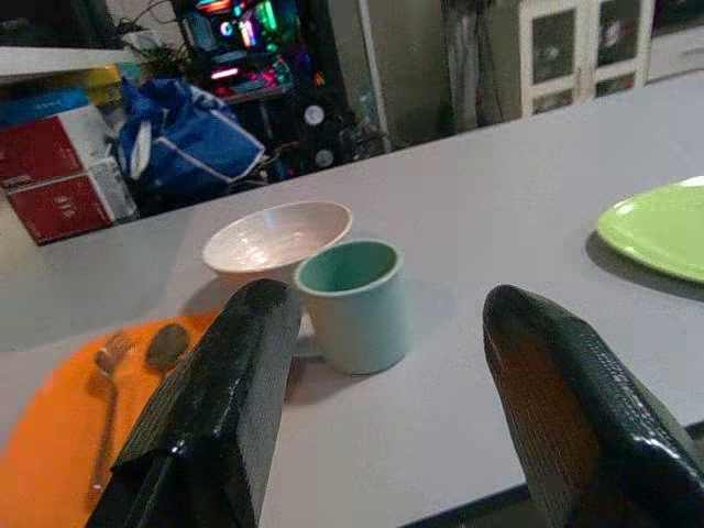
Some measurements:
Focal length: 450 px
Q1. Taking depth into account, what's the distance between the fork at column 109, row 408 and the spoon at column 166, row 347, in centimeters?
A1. 6.9

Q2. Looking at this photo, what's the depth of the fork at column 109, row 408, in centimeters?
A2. 35.9

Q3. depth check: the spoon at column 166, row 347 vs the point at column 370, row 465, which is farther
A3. spoon at column 166, row 347

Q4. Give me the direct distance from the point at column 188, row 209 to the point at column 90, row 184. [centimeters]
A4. 19.5

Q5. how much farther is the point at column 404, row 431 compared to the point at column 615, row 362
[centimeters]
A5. 22.6

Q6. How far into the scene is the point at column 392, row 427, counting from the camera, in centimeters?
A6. 29.8

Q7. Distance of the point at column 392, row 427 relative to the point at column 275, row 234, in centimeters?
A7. 28.6

